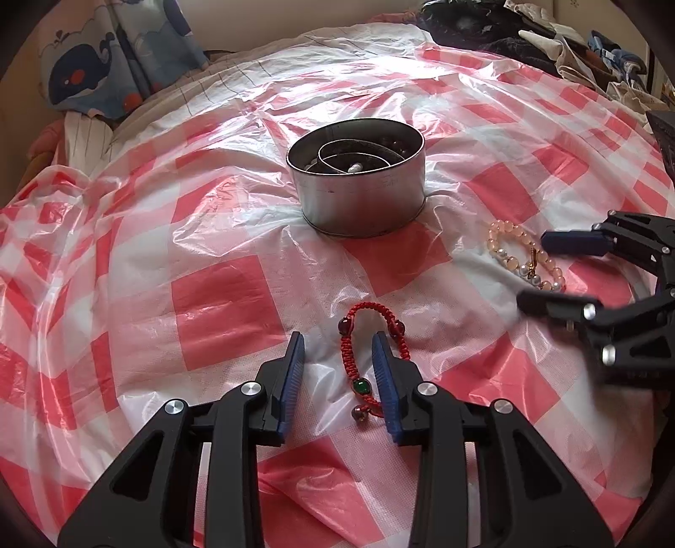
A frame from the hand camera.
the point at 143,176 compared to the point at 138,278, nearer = The point at 138,278
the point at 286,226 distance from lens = 169 millimetres
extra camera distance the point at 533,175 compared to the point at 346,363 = 58 millimetres
